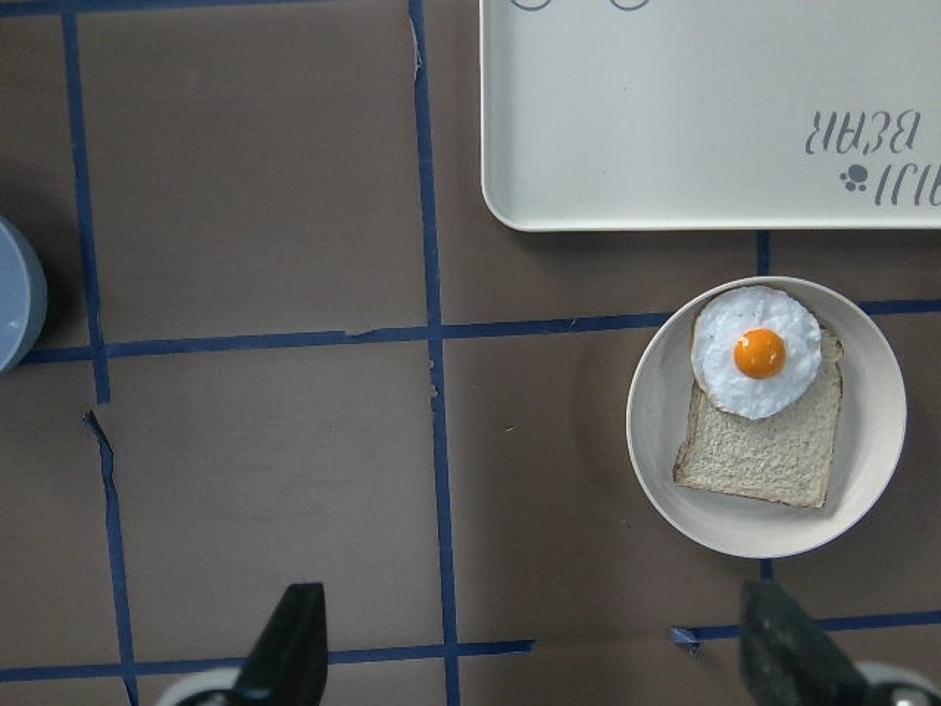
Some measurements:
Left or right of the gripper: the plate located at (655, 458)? right
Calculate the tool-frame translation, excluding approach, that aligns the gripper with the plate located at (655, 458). 11.8 cm to the right / 5.2 cm down
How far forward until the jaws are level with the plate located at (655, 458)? about 32.9 cm
